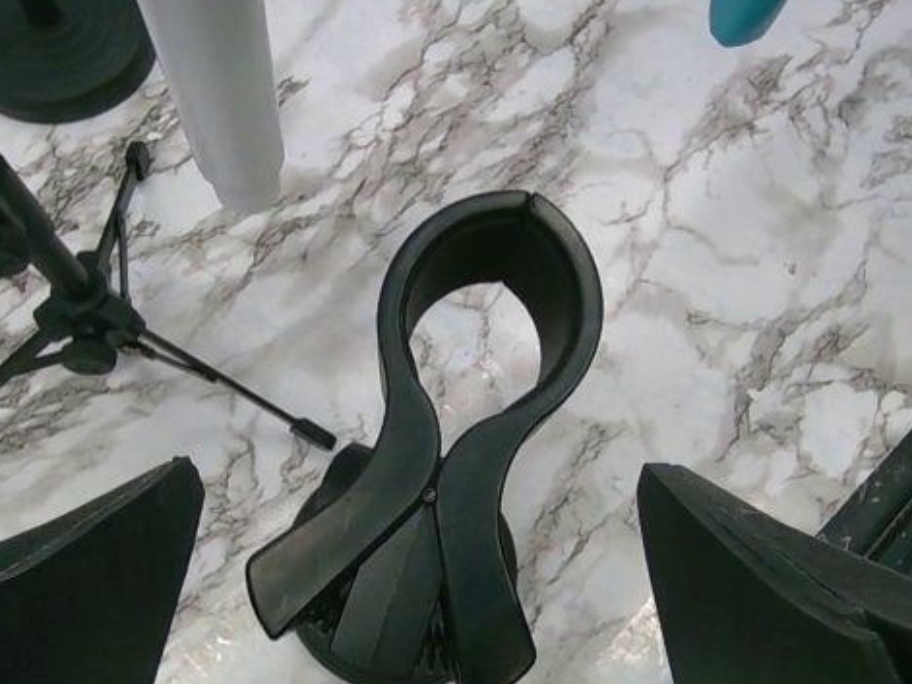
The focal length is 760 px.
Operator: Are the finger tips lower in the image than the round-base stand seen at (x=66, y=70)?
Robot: Yes.
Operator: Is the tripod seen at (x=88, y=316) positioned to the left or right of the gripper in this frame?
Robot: Left, I think.
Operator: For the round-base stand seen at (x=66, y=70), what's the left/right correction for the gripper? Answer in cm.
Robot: 20.7 centimeters left, roughly.
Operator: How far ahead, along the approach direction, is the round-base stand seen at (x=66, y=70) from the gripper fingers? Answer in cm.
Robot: 31.6 centimeters along the approach axis.
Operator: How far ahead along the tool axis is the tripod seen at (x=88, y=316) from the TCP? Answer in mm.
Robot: Close to 145 millimeters.
